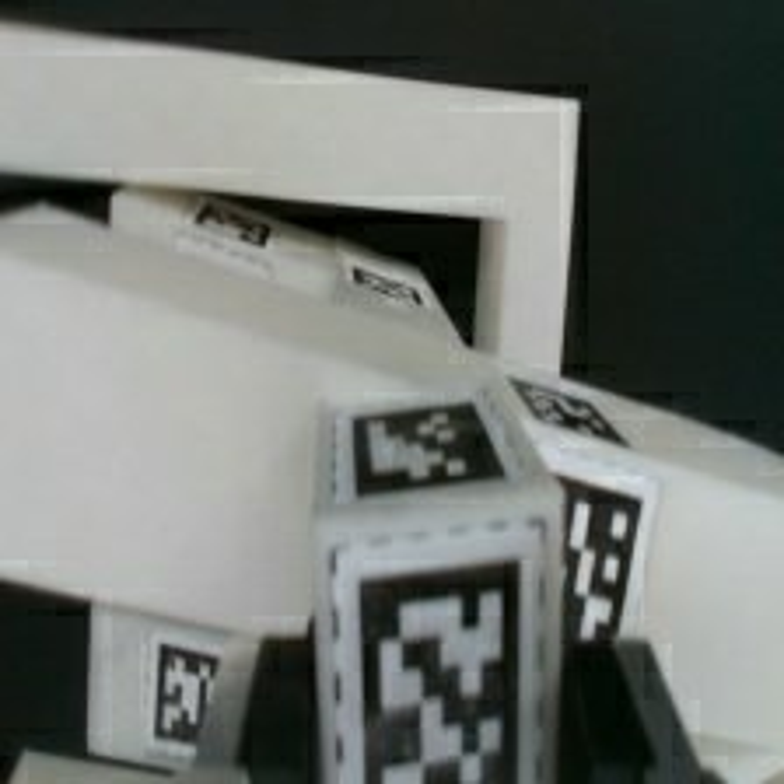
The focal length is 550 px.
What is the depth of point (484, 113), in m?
0.16
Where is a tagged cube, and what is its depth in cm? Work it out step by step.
Position in the image: (439, 519)
Endpoints: (320, 586), (558, 586)
Span in the image = 558 - 320 = 238 px
Actual span ≈ 3.0 cm
Depth = focal length * actual span / span in the image = 550 * 3.0 / 238 = 6.9 cm
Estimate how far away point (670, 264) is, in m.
0.20
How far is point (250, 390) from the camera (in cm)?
9.6
